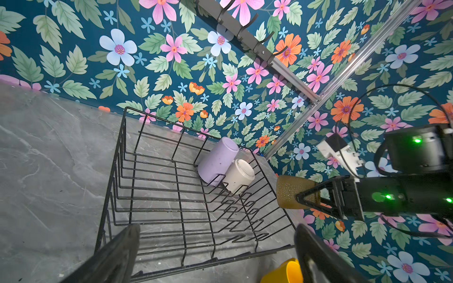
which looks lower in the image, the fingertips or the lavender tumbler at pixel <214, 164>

In the image, the fingertips appear lower than the lavender tumbler at pixel <214, 164>.

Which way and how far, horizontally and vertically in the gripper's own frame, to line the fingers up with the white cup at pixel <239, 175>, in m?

Move 0.074 m to the right and 0.214 m down.

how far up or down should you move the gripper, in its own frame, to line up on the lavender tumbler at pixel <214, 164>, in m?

Move 0.173 m down.

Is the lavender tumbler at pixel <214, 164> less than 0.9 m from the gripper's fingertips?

Yes

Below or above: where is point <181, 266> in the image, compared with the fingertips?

Point <181, 266> appears below the fingertips in the image.

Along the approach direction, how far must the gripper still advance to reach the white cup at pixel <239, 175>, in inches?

The white cup at pixel <239, 175>: 13.1 in.

